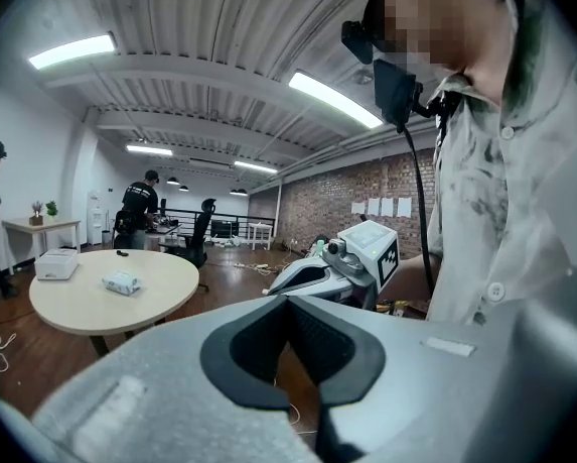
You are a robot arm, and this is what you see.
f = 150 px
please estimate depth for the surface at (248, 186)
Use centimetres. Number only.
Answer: 514.2
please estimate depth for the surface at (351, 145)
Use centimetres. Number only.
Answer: 236.2
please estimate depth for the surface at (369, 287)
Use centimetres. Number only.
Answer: 17.5
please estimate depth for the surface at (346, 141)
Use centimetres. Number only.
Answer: 228.6
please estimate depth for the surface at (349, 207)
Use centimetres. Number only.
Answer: 287.1
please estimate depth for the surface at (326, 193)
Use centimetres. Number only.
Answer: 347.7
